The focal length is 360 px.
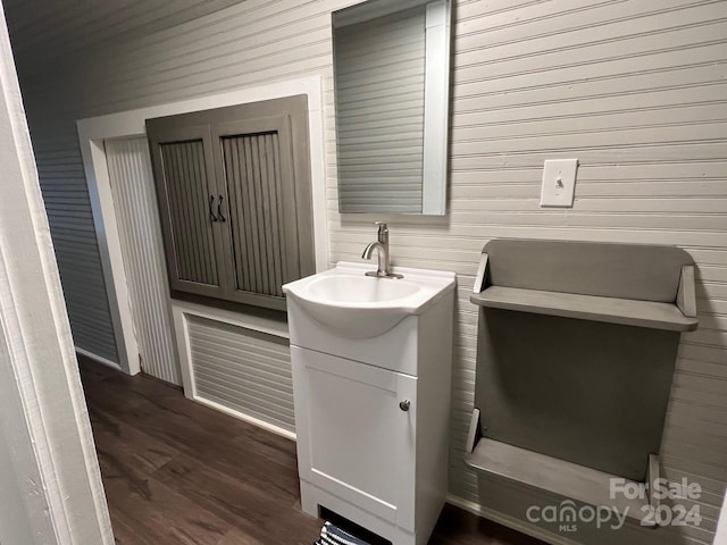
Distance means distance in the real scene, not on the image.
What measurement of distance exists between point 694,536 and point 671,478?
199 mm

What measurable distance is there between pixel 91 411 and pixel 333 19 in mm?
2597

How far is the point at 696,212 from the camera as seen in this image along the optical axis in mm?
998

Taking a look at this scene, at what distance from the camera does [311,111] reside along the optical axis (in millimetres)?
1489

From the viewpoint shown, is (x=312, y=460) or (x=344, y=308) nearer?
(x=344, y=308)

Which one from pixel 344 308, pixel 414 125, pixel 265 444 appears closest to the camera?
pixel 344 308

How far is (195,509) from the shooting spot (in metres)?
1.55

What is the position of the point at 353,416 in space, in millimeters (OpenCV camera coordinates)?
(-34, 512, 1286)

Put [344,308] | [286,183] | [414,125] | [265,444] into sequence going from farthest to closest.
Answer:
[265,444], [286,183], [414,125], [344,308]

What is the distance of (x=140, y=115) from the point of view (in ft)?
6.64

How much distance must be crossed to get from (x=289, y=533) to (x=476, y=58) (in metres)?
1.87

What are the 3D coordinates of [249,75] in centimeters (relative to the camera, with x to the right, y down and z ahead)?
(-52, -89, 163)

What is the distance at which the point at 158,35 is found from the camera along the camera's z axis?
185 cm

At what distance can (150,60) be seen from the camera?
1.92m

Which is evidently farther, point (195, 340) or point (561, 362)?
point (195, 340)

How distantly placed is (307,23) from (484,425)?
1712 mm

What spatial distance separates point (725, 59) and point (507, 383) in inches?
43.0

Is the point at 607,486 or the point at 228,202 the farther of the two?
the point at 228,202

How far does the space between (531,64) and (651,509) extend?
1.34 meters

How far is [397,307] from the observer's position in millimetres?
1064

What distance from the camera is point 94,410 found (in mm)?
2279

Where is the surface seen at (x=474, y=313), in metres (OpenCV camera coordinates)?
(0.41, 0.15, 1.34)

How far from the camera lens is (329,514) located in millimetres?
1510
